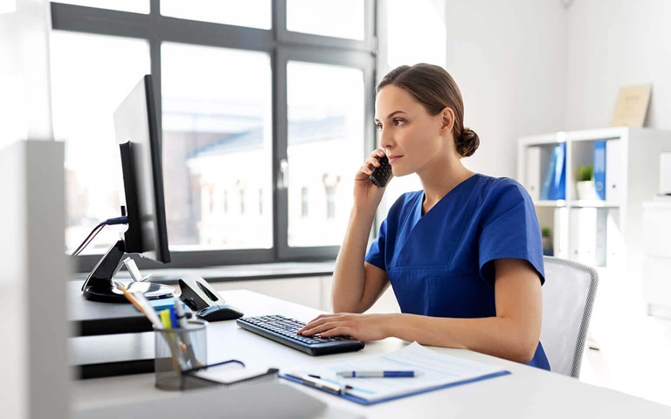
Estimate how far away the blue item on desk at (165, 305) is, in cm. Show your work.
Opposite edges: (149, 303), (185, 305)
Physical size across the line of sight ≈ 6.7 cm
Size in pixels = sqrt((185 - 149)^2 + (305 - 303)^2) = 36 px
Focal length ≈ 640 px
Distance = focal length * physical size / size in pixels = 640 * 6.7 / 36 = 119.1 cm
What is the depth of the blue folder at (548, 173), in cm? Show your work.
Opposite edges: (554, 146), (544, 199)
Physical size across the line of sight ≈ 28.2 cm
Size in pixels = sqrt((554 - 544)^2 + (199 - 146)^2) = 54 px
Distance = focal length * physical size / size in pixels = 640 * 28.2 / 54 = 334.2 cm
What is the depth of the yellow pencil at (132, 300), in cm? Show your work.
Opposite edges: (118, 283), (144, 313)
Physical size across the line of sight ≈ 6.1 cm
Size in pixels = sqrt((144 - 118)^2 + (313 - 283)^2) = 40 px
Distance = focal length * physical size / size in pixels = 640 * 6.1 / 40 = 97.6 cm
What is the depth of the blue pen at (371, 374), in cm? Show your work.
Opposite edges: (336, 374), (415, 374)
Physical size across the line of sight ≈ 11.8 cm
Size in pixels = 415 - 336 = 79 px
Distance = focal length * physical size / size in pixels = 640 * 11.8 / 79 = 95.6 cm
